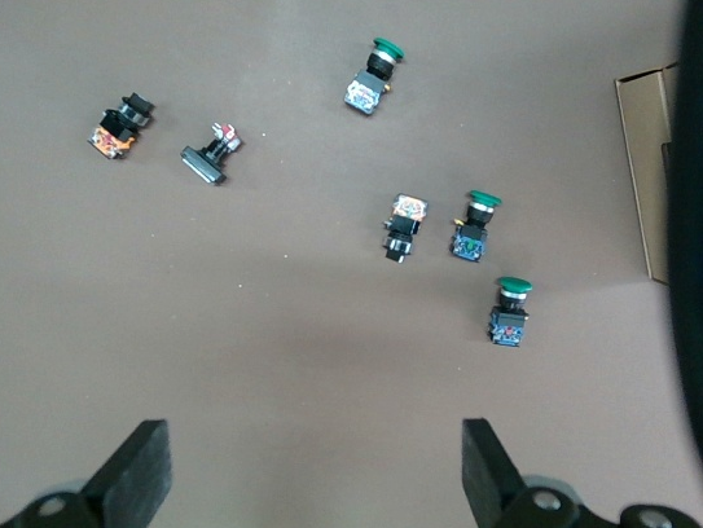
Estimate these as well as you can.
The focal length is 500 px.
> Tell me if the spot at pixel <404, 491> is farther away than the spot at pixel <381, 61>. Write 1 for yes and 0 for no.
1
> Tell me the distance from the viewpoint to the spot at pixel <301, 188>.
23.5 inches
> The spot at pixel <114, 106> is how far from the camera?
22.9 inches
> I'd like the distance from the camera to the spot at pixel <0, 82>.
22.7 inches
> How far does the spot at pixel <189, 87> lie from the point of view of this shot?
22.7 inches
> depth of the spot at pixel <321, 421>
25.6 inches
